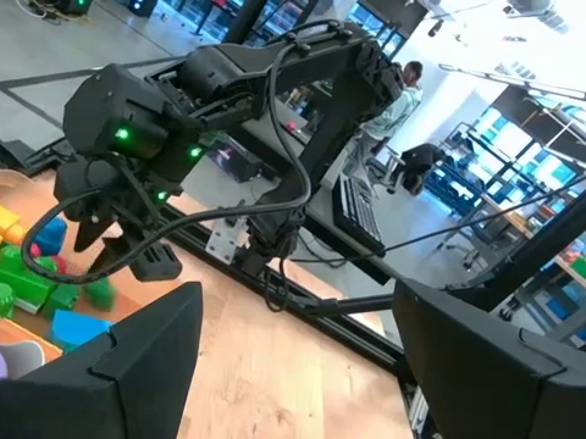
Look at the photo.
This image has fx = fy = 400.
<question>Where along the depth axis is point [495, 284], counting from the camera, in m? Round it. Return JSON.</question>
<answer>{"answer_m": 0.67}</answer>
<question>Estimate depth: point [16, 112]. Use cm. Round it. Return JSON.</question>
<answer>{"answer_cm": 206}</answer>
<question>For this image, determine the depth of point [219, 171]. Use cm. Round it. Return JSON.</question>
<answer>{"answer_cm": 309}</answer>
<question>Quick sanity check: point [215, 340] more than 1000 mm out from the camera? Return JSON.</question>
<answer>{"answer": false}</answer>
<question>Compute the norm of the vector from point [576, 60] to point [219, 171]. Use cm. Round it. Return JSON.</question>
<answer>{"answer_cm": 370}</answer>
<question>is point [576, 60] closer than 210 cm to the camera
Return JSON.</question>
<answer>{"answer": false}</answer>
